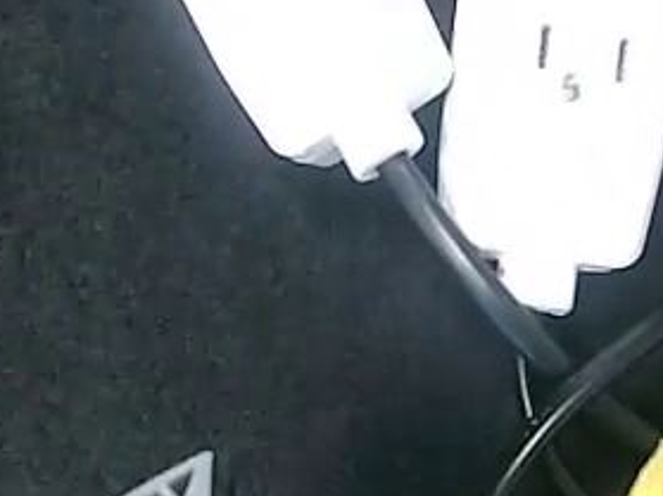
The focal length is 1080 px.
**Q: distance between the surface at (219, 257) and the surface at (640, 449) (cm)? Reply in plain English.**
I'd say 7.0 centimetres.

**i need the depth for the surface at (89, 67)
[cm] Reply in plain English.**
It's about 17.7 centimetres away.

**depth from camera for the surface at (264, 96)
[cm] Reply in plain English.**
Around 15.9 centimetres.

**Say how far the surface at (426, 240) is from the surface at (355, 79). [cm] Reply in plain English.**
The distance is about 2.9 centimetres.

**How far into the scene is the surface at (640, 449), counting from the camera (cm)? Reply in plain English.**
It's about 16.2 centimetres away.

